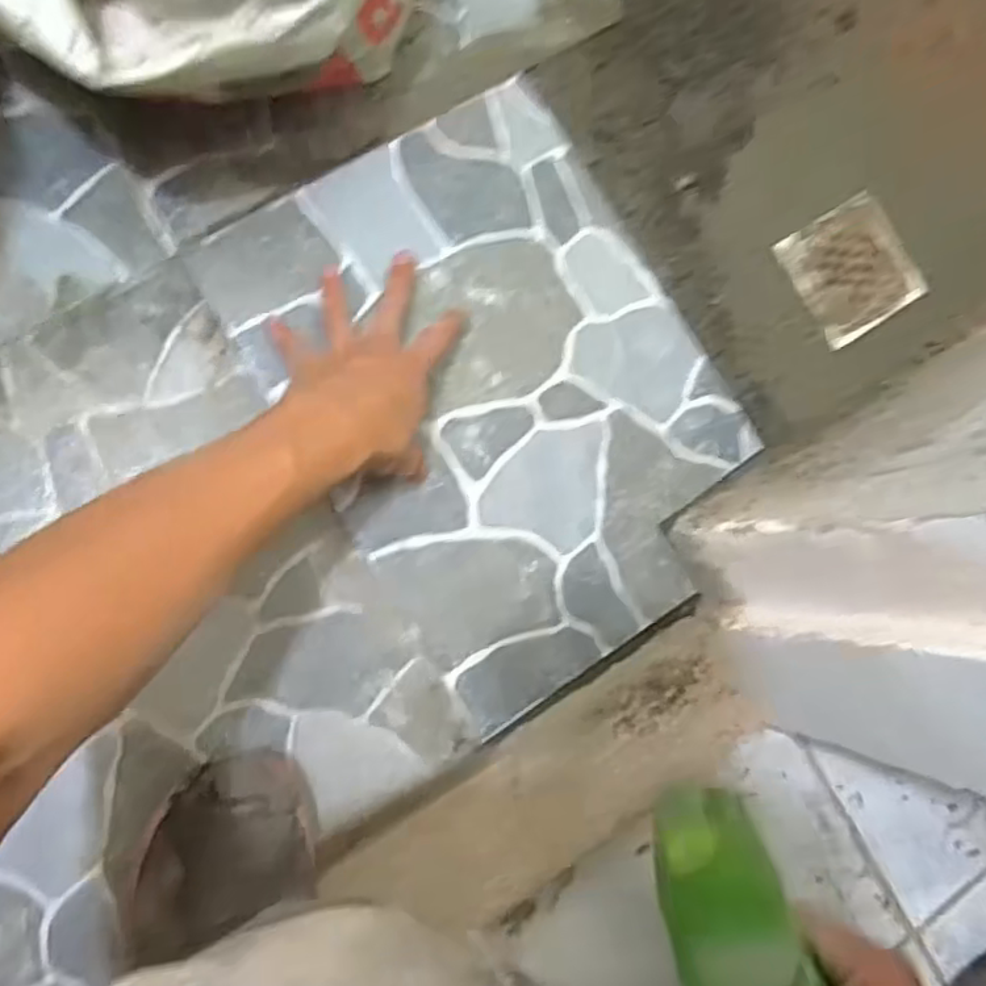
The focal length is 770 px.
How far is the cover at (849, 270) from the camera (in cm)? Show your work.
Opposite edges: (819, 216), (883, 323)
Actual span ≈ 10.4 cm
Span in pixels = √((883 - 819)² + (323 - 216)²) = 125 px
Distance = focal length × actual span / span in pixels = 770 × 10.4 / 125 = 64.1 cm
